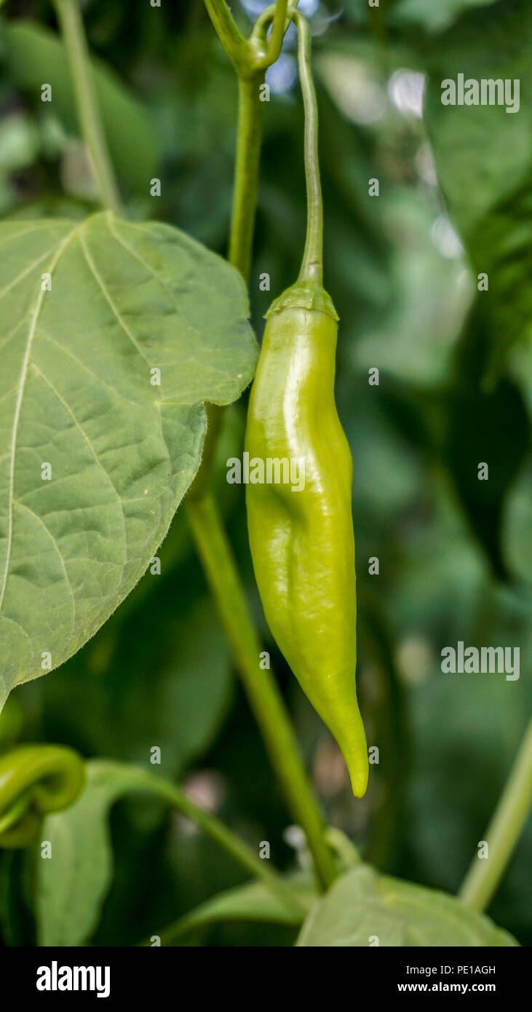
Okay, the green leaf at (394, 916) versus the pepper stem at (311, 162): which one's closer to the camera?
the pepper stem
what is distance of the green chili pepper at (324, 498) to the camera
23.6 cm
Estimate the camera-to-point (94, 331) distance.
24.6 cm
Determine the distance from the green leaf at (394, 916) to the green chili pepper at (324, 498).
10.5 cm
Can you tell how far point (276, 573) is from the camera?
24.2 cm
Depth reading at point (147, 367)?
24.1 cm
